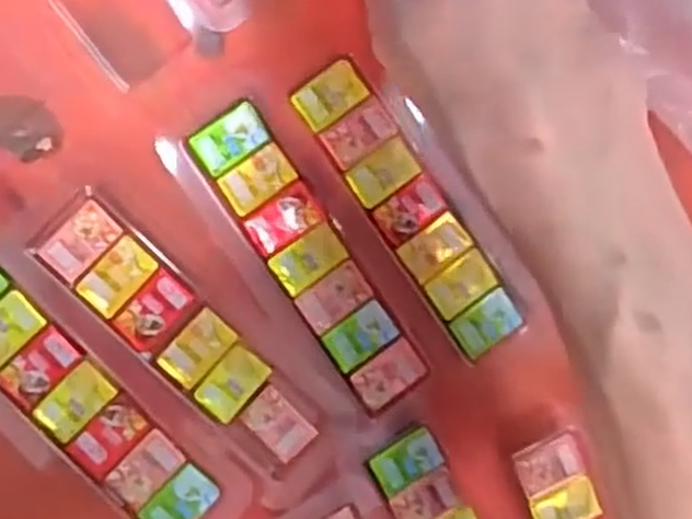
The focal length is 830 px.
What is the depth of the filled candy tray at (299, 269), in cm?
29.2
